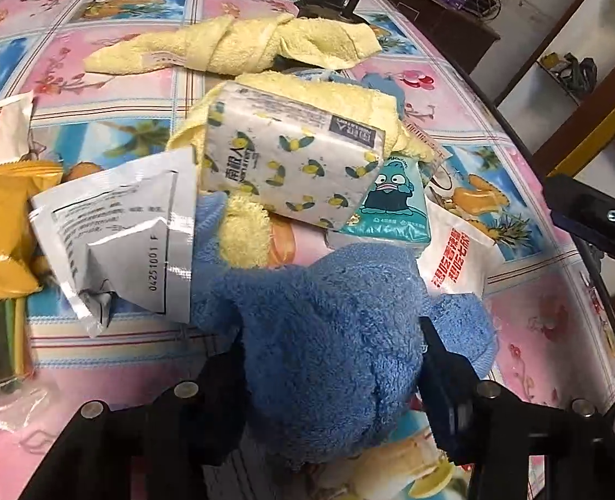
For this image, determine the depth of the lemon-print tissue pack at (294, 164). Tell me briefly.
Answer:
The distance between the lens and the lemon-print tissue pack at (294, 164) is 0.133 m.
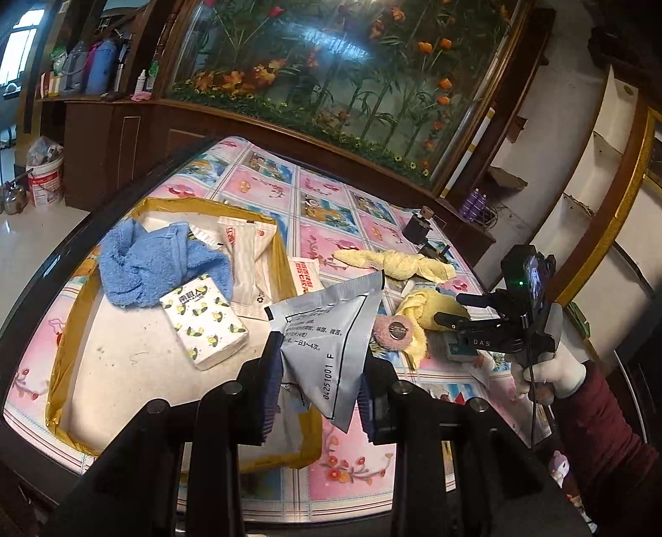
For this image, determine the depth of the lemon-print tissue pack at (202, 324). Tell me briefly.
Answer:
The distance between the lens and the lemon-print tissue pack at (202, 324) is 0.190 m.
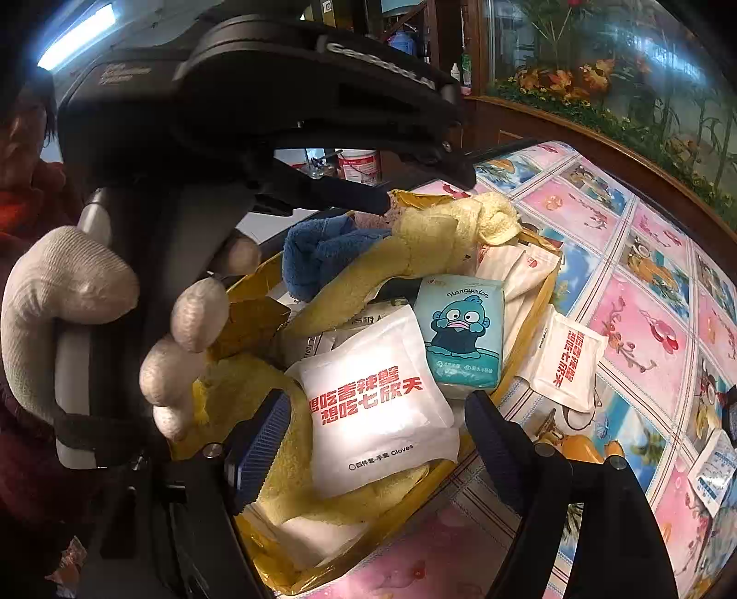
For this image, determine the depth of the white glove packet at (373, 406). Tell me briefly.
Answer:
The distance between the lens and the white glove packet at (373, 406) is 0.124 m.
